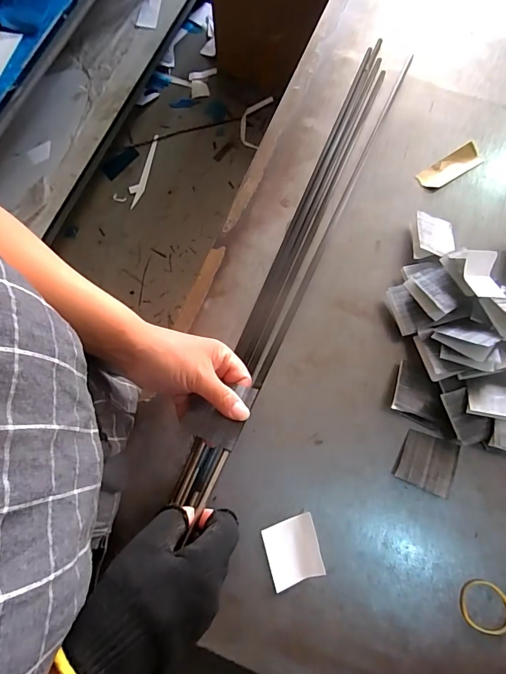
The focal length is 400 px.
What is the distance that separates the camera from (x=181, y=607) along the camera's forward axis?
0.259 m

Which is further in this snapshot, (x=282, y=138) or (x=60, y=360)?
(x=282, y=138)

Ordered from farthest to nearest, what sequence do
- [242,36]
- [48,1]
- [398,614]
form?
1. [242,36]
2. [48,1]
3. [398,614]

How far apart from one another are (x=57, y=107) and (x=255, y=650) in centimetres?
159.3

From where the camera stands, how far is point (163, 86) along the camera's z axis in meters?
1.583

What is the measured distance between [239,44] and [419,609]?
1700 millimetres

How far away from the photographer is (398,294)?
0.448m

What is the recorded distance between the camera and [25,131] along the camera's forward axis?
1.306m

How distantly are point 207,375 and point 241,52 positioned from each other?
1536 millimetres

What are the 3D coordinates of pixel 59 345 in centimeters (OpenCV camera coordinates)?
(-11.9, 0.5, 24.6)

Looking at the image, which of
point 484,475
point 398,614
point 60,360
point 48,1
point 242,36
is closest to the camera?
point 60,360

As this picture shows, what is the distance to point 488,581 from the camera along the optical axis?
1.286 ft

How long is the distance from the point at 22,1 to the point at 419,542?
55.67 inches

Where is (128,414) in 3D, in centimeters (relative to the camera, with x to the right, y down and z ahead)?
(-12.2, 7.6, 39.3)

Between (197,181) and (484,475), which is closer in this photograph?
(484,475)

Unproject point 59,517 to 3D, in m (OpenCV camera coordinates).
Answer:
(-0.109, 0.102, 0.225)

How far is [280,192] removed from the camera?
50.0 cm

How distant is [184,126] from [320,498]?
1.525m

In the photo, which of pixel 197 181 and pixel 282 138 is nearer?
pixel 282 138

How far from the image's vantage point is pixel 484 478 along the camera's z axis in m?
0.420

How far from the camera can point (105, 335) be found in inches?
13.38

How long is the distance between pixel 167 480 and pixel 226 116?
4.837ft

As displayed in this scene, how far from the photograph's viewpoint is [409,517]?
409 millimetres
